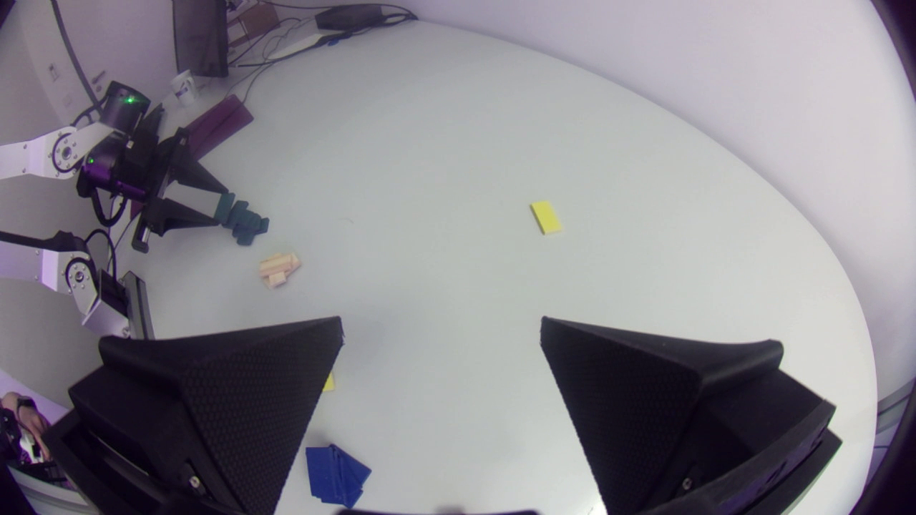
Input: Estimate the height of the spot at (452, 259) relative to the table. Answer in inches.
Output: 0.0 inches
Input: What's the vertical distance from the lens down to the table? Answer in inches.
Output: 11.0 inches
